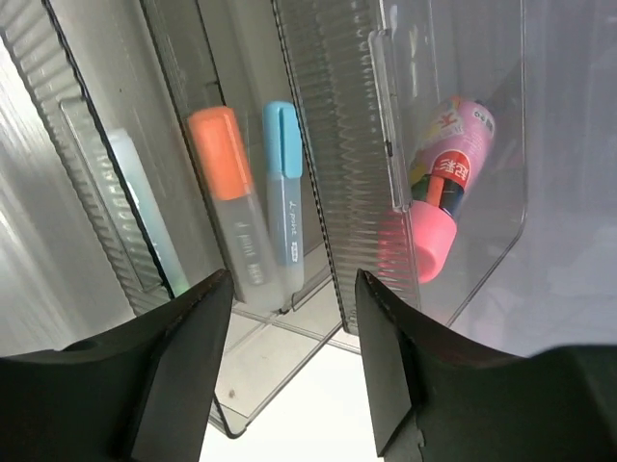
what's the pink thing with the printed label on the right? It looks like a small pink bottle or glue container with a pink cap and Japanese-style characters on its label.
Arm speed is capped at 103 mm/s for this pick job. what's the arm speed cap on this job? The arm speed is capped at 103 mm/s.
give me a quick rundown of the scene The view looks into clear plastic compartments with ribbed walls, with two dark gripper fingers in the foreground. One compartment holds an orange-capped translucent item and a slim blue-capped one, and another holds a pink labelled container. A pale stick-like item shows through the clear plastic on the left.
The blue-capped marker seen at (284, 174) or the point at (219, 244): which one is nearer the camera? the blue-capped marker seen at (284, 174)
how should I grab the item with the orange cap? Line the fingers up across its translucent body and close gently, keeping clear of the compartment walls and the item next to it.
